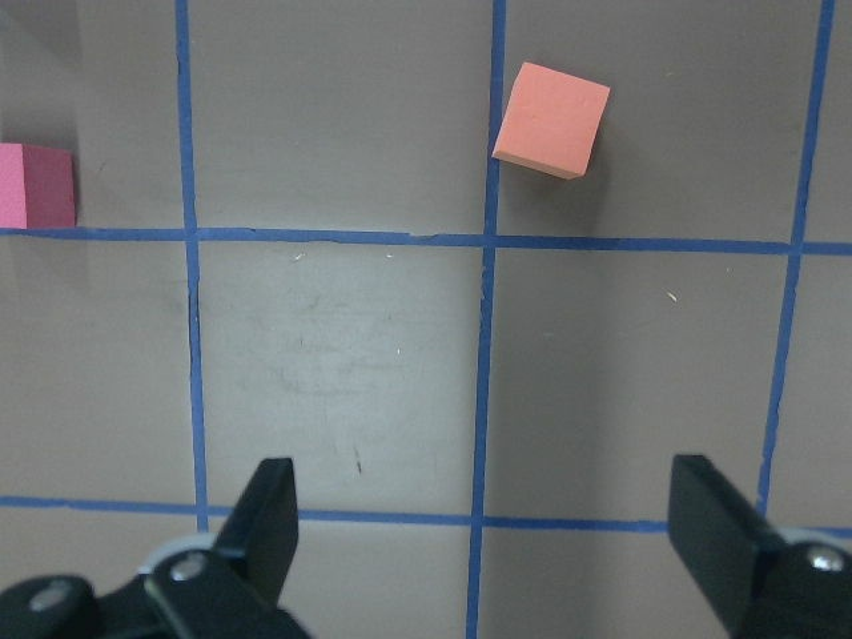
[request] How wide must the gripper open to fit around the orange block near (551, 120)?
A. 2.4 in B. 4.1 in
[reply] A
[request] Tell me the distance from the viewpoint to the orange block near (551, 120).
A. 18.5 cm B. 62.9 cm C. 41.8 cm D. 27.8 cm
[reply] C
